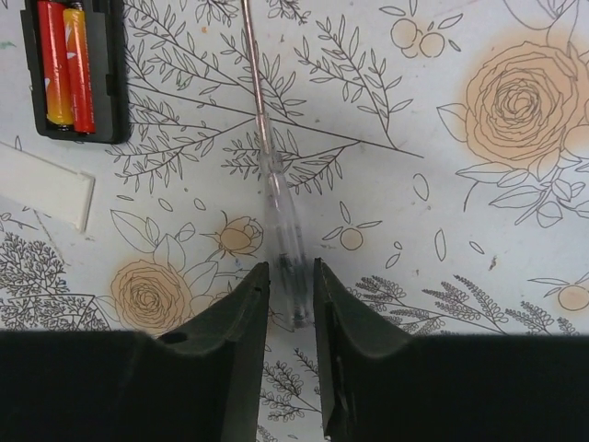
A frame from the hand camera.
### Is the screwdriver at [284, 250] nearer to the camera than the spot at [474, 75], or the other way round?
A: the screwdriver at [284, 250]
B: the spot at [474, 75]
B

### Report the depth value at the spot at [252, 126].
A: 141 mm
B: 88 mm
A

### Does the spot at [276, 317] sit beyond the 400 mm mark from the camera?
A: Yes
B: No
B

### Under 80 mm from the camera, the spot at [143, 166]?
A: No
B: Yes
A

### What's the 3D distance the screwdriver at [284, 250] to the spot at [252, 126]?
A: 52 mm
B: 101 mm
A

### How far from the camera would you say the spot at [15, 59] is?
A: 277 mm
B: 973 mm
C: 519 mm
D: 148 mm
D

